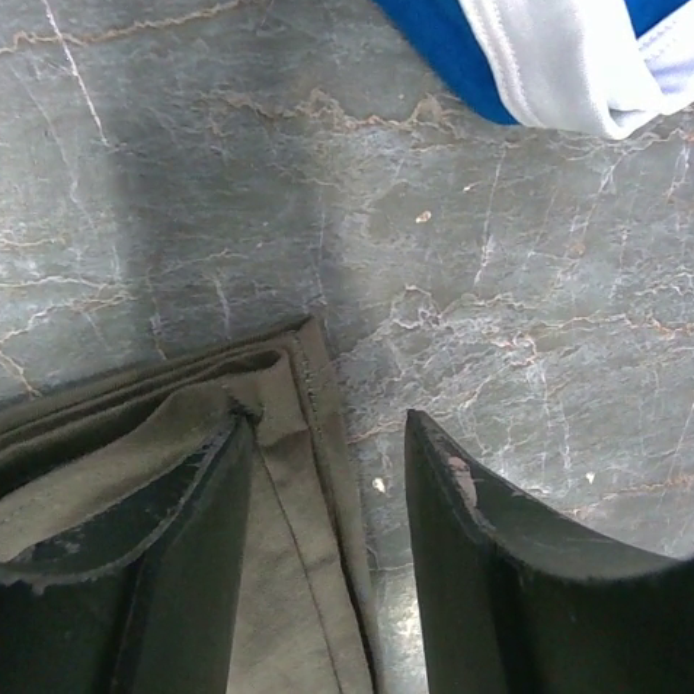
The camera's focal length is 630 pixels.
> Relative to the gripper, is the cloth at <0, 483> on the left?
Yep.
